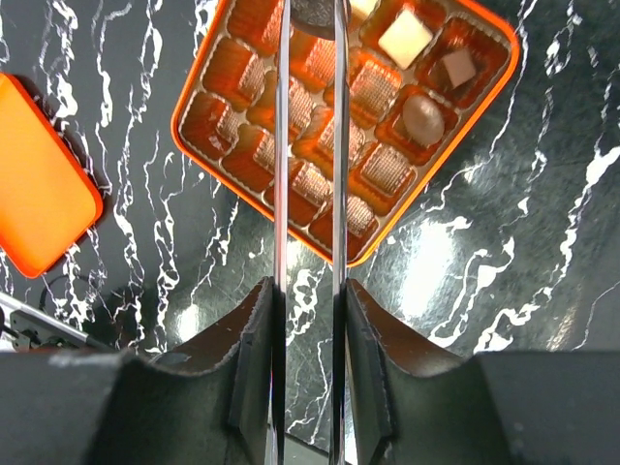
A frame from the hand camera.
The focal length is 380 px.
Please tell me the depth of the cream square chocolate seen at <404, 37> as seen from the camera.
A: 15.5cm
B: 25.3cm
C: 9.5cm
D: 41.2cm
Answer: B
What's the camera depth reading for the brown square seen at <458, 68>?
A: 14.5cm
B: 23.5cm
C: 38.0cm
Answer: B
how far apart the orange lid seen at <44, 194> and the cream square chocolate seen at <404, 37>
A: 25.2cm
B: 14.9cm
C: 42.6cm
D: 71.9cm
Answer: C
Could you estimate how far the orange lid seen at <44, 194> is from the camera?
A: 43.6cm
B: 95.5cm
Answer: A
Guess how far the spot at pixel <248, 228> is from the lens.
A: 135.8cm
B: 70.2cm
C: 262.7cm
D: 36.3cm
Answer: D
